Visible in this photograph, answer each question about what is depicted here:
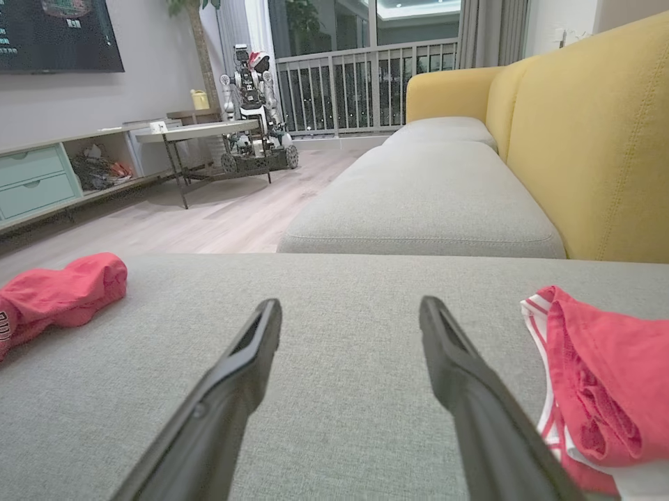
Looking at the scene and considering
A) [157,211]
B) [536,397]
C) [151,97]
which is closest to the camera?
[536,397]

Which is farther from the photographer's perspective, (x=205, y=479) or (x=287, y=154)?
(x=287, y=154)

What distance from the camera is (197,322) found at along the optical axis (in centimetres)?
35.5

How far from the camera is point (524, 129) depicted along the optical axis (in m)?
1.131

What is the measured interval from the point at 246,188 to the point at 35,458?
2500 millimetres

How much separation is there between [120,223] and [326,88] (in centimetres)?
278.5

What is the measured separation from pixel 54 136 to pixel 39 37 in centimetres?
56.4

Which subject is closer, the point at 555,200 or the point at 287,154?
the point at 555,200

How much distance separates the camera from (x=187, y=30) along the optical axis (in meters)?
3.330

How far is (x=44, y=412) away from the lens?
0.879 ft

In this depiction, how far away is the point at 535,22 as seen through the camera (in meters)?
2.588

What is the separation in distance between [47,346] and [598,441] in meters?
0.474

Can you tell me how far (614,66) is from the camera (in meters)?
0.524

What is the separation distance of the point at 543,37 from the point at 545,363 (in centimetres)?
284.6

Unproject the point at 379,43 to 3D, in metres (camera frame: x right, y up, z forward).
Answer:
(0.465, 2.131, 3.685)

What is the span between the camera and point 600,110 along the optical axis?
54.0 cm

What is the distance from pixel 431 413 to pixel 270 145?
3.131 metres

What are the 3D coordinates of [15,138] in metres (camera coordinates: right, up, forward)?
(-1.862, 0.658, 2.046)

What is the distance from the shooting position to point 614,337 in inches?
8.68

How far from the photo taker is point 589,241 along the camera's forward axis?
55.8 cm

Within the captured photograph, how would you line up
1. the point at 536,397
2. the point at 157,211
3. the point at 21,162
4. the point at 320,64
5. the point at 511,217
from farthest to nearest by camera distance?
the point at 320,64, the point at 157,211, the point at 21,162, the point at 511,217, the point at 536,397

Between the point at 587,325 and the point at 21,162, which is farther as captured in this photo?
the point at 21,162

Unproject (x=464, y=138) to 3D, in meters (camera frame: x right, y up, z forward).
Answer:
(0.610, 0.523, 1.639)
